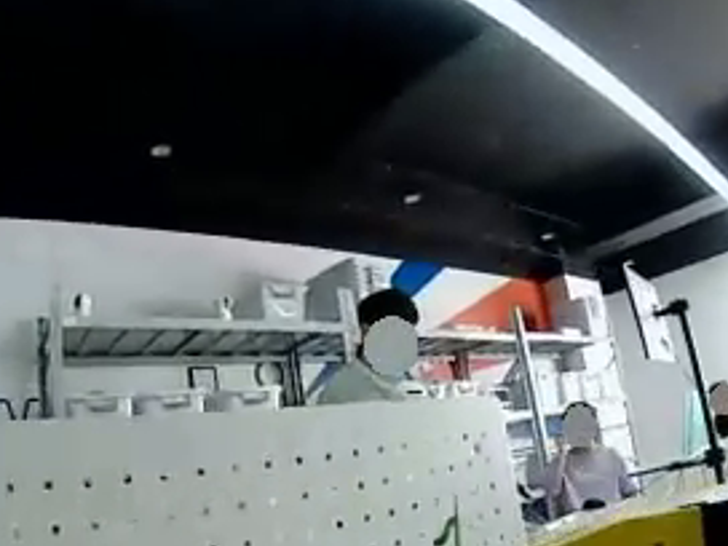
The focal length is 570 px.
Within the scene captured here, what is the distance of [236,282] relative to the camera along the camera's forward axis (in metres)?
3.241

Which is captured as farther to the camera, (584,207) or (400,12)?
(584,207)

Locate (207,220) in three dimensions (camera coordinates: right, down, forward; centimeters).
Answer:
(-91.3, -31.9, 321.9)

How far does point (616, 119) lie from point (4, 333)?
3.746 metres

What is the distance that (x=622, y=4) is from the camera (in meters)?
2.391

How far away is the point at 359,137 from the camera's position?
3195 millimetres

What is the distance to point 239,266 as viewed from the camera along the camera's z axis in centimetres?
329.4

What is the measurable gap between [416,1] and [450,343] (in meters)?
2.330

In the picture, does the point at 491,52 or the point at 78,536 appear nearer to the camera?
the point at 78,536

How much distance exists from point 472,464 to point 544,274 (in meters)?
4.815

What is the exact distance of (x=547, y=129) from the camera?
340.2 cm

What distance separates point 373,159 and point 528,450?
89.24 inches

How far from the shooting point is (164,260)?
3.017 m

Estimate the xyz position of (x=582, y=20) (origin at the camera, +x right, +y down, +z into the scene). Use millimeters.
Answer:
(1031, -1311, 2502)

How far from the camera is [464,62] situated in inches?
108.83

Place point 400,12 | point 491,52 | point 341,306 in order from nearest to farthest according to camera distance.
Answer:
point 400,12
point 491,52
point 341,306

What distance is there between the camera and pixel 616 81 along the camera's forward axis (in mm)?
2506

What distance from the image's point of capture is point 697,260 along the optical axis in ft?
16.839

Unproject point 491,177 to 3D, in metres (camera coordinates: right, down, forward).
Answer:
(0.860, -0.670, 3.827)

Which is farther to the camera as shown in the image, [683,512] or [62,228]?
[62,228]

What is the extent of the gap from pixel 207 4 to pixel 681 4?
7.468 feet

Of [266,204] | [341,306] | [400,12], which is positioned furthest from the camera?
[266,204]

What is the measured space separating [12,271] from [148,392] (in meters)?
0.969
